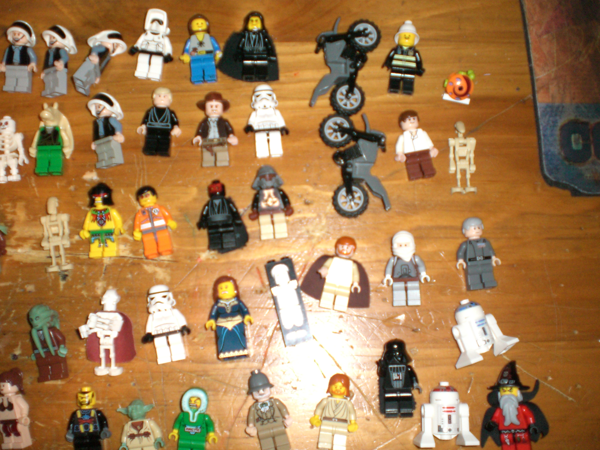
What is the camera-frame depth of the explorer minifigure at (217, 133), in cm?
39.6
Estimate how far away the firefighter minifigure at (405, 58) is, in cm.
39.0
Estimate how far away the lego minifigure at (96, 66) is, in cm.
39.4
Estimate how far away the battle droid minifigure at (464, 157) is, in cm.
39.4
